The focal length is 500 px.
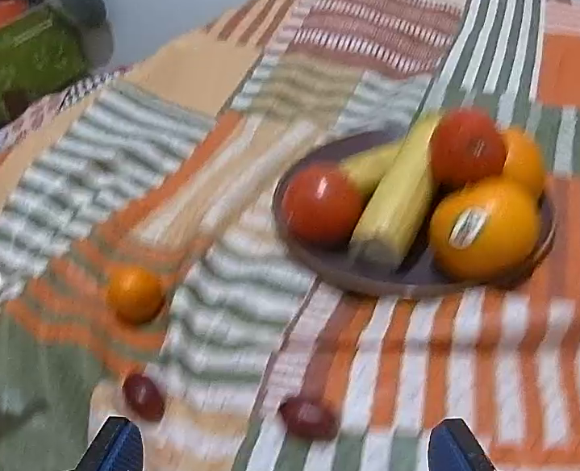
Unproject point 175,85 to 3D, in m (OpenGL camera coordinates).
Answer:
(-0.120, 0.162, -0.506)

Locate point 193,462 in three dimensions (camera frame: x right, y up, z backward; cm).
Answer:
(-4.3, -10.0, -20.2)

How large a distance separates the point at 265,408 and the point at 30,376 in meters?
0.138

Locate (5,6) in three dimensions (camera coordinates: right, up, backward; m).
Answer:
(-0.861, 0.740, -1.246)

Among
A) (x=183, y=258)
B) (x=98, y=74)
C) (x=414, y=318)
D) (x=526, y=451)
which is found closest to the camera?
(x=526, y=451)

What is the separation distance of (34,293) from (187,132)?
0.754 feet

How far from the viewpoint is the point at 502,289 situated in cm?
26.0

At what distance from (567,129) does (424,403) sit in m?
0.333

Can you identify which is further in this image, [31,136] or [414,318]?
[31,136]

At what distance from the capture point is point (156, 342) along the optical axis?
0.271 m

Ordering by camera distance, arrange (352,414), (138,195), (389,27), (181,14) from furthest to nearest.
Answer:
(181,14)
(389,27)
(138,195)
(352,414)

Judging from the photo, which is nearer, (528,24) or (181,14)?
(528,24)

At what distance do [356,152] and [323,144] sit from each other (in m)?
0.028

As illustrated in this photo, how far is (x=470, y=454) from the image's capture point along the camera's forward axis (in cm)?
9.1

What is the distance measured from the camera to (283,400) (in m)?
0.212

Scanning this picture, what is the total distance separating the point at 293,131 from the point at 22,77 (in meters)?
1.279

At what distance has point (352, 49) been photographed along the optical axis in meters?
0.523

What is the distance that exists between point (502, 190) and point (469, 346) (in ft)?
0.279

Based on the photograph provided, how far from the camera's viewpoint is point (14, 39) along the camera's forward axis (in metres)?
1.273

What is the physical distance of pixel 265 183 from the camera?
0.381m

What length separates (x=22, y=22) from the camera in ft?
4.239

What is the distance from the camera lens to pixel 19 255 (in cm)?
36.3

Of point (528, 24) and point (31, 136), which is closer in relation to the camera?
point (31, 136)
